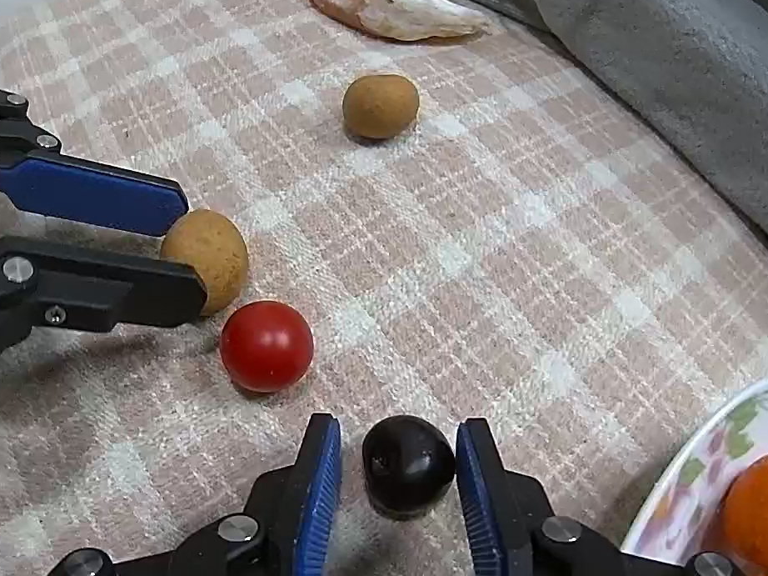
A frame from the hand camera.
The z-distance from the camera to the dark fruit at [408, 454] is eleven centimetres.
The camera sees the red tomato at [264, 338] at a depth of thirteen centimetres.
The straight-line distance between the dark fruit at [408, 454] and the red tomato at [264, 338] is five centimetres.
